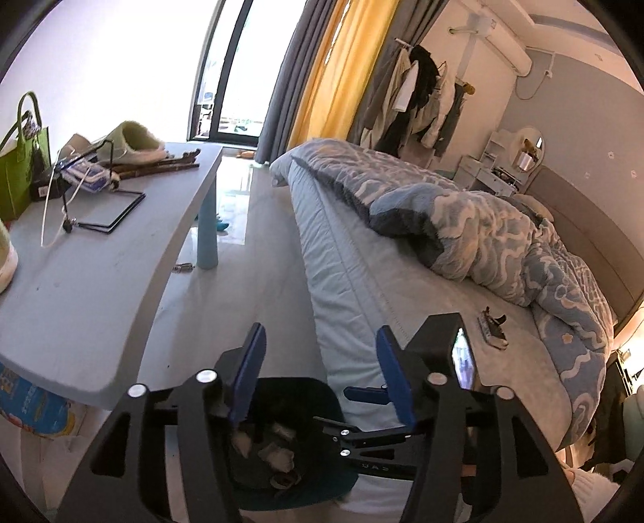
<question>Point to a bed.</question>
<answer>(362, 282)</answer>
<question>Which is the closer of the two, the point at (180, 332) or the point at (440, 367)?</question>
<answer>Pretty sure it's the point at (440, 367).</answer>
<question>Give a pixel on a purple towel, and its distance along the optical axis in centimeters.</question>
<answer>I'd need a view that shows the purple towel, and this one doesn't.</answer>
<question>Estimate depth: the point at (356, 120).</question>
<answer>It's roughly 170.2 centimetres from the lens.</answer>
